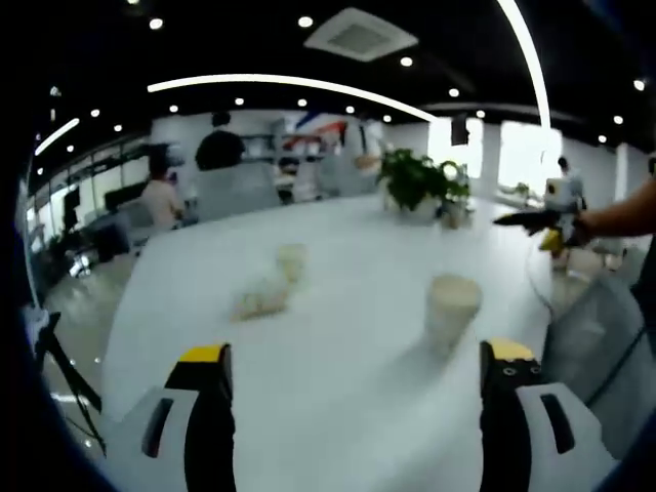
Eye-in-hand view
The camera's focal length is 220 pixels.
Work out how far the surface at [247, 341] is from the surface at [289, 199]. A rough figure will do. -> 2625 mm.
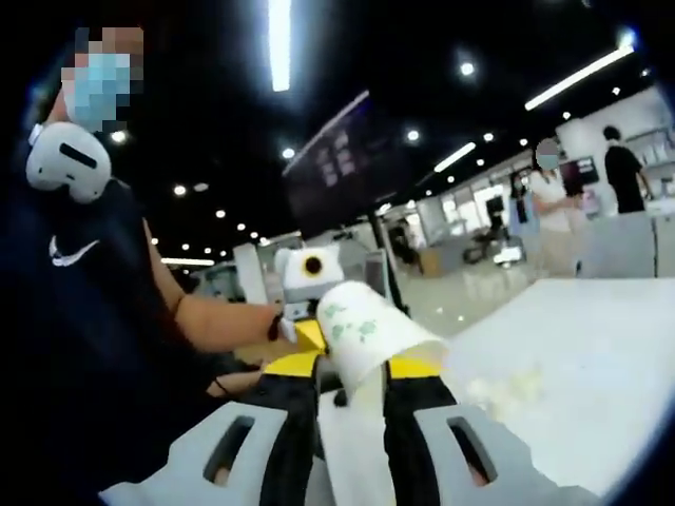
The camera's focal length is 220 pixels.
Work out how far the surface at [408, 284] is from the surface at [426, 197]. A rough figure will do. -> 2207 mm.
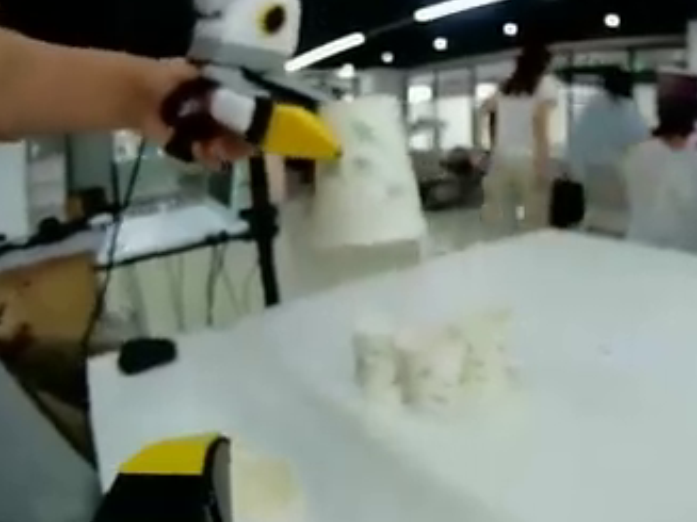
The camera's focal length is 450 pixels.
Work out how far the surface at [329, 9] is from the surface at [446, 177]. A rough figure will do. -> 2513 mm.
